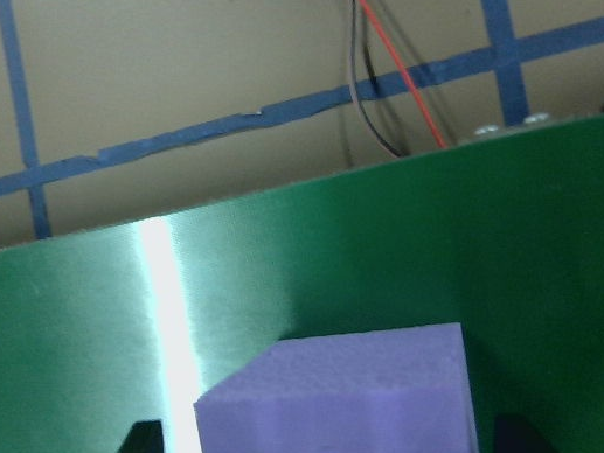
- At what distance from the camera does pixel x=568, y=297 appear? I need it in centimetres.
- 15.7 cm
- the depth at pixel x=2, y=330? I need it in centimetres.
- 20.5 cm
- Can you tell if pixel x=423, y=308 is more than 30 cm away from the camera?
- nope
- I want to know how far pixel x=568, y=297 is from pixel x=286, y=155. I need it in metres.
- 0.137 m
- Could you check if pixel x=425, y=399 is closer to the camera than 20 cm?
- yep
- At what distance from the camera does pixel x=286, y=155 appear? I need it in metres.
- 0.252 m
